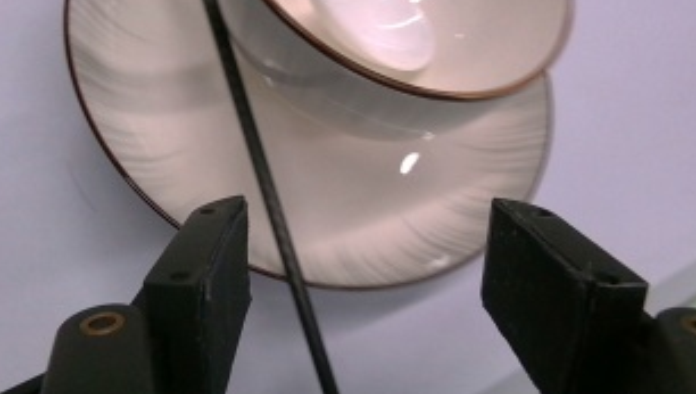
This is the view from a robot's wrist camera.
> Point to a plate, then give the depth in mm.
column 355, row 203, 191 millimetres
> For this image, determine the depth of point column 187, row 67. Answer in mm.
about 188 millimetres
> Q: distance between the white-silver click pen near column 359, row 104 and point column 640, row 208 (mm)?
I can't tell, because I don't see any white-silver click pen.
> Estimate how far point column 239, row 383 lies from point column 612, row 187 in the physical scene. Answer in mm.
about 202 millimetres
